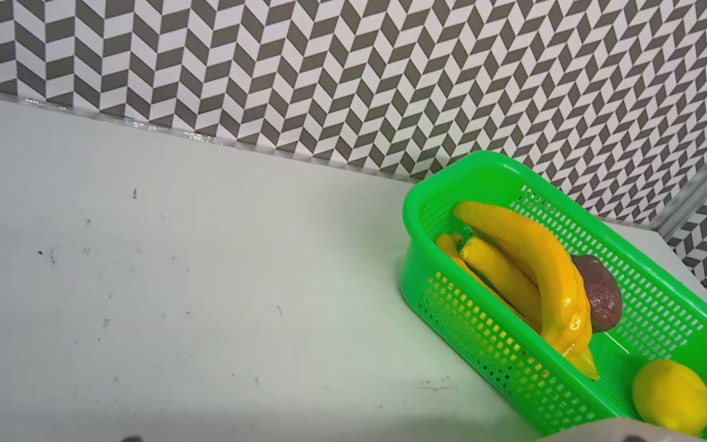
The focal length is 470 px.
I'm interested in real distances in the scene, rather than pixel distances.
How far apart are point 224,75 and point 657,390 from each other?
0.562 metres

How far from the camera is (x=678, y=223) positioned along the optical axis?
0.843 meters

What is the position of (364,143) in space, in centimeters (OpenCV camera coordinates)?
(1.9, -10.0, 63.1)

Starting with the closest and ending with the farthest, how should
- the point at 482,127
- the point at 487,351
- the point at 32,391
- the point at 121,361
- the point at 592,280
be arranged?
the point at 32,391
the point at 121,361
the point at 487,351
the point at 592,280
the point at 482,127

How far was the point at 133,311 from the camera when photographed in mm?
371

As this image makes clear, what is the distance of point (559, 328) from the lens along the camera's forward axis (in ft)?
1.371

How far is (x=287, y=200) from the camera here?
1.736 ft

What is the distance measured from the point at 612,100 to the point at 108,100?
2.200 feet

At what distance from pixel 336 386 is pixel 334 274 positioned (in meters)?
0.115

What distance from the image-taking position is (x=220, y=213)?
0.476m

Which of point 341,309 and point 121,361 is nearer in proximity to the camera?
point 121,361

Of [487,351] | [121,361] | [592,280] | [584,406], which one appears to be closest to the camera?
[121,361]

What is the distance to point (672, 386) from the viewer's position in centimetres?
46.8

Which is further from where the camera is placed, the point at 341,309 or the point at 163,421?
the point at 341,309

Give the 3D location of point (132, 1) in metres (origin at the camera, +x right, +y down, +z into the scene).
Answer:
(-0.224, -0.210, 0.471)

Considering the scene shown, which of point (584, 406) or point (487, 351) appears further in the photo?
point (487, 351)

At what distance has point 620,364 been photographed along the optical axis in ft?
1.755

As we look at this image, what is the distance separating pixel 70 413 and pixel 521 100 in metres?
0.593

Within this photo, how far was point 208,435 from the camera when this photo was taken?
1.081 feet

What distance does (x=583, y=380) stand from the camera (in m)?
0.366

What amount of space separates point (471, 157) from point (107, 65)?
0.419 m

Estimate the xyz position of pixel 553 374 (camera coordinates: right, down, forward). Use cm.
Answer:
(16.5, 11.7, 38.4)

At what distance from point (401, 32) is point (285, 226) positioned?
0.255m
